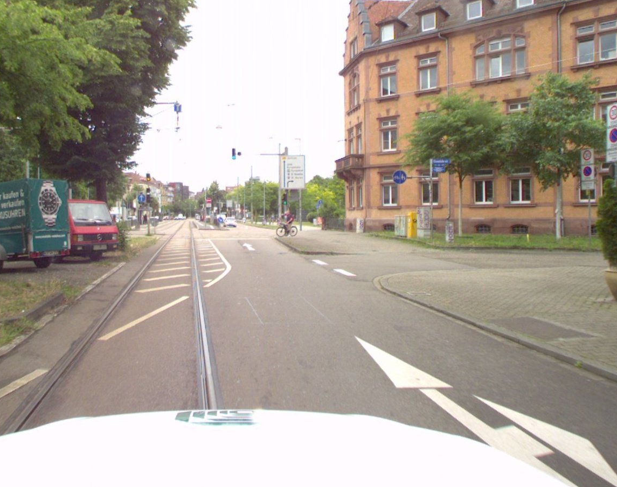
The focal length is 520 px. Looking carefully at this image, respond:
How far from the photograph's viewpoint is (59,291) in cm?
866

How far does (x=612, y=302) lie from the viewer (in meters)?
9.12

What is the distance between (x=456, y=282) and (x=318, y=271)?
3.62m

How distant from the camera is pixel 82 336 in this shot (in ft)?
19.7

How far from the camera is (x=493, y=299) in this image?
973 cm

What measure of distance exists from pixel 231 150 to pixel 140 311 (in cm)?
3004

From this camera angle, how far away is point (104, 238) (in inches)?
596

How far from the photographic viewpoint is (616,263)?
364 inches

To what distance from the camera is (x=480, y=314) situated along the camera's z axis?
8433 millimetres

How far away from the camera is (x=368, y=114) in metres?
37.6

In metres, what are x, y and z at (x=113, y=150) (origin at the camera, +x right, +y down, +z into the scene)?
(-6.98, -3.24, 17.39)

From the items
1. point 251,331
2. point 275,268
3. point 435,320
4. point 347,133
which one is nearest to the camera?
point 251,331

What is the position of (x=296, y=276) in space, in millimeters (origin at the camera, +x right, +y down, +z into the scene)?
(-426, 779, 13053)

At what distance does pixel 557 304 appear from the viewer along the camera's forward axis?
30.2ft

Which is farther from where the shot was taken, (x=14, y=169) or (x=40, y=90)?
(x=14, y=169)

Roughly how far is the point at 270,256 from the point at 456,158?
1017cm

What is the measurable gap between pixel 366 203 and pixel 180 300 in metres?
30.0

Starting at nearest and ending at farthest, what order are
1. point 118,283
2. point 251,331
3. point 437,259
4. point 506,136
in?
point 251,331 < point 118,283 < point 437,259 < point 506,136

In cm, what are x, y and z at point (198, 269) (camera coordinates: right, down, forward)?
(-318, 72, 1438)

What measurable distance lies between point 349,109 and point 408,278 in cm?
3054

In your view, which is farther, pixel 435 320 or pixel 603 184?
pixel 603 184

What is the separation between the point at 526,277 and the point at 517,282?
138cm

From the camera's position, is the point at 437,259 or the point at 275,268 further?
the point at 437,259
